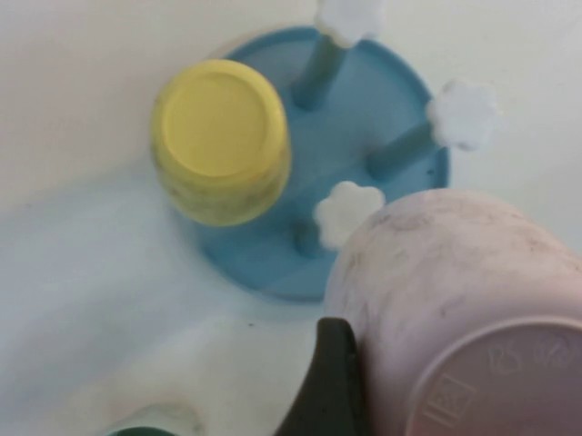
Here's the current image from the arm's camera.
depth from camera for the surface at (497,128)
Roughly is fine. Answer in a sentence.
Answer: Measured from the camera, the surface at (497,128) is 0.40 metres away.
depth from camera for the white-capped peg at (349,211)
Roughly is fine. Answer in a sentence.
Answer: Measured from the camera, the white-capped peg at (349,211) is 0.23 metres away.
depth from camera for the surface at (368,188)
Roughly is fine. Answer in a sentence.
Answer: Measured from the camera, the surface at (368,188) is 0.23 metres away.
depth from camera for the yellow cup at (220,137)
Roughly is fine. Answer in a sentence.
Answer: Measured from the camera, the yellow cup at (220,137) is 0.22 metres away.
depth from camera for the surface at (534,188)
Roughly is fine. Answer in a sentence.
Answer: Measured from the camera, the surface at (534,188) is 0.40 metres away.
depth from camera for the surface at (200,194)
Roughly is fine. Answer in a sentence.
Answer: Measured from the camera, the surface at (200,194) is 0.23 metres away.
